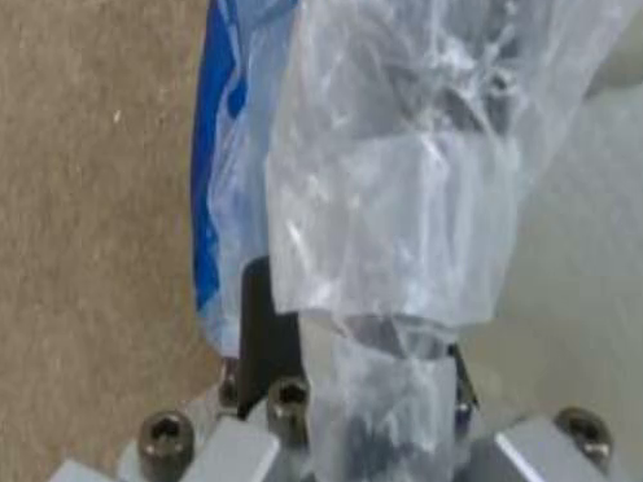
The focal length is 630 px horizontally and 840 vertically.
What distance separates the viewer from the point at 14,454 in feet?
1.163

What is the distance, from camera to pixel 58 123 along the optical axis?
39.0 cm

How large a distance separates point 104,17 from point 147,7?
0.029 m

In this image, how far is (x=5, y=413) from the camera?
0.356 meters

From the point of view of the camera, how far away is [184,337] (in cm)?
39.5

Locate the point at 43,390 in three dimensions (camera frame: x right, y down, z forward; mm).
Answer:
(-168, 68, 365)

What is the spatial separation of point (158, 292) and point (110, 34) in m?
0.135

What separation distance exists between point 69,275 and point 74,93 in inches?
3.54

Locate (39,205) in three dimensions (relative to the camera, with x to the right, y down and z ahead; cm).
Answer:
(-17.7, -1.7, 37.9)

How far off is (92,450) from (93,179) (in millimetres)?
127

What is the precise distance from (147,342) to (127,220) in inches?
2.37

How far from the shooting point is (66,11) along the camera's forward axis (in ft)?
1.326

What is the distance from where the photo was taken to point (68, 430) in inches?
14.41

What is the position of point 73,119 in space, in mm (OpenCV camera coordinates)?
(-161, -59, 394)

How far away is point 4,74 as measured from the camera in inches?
15.18

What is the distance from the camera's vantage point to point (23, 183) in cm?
37.8

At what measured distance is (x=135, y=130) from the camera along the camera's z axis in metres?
0.405
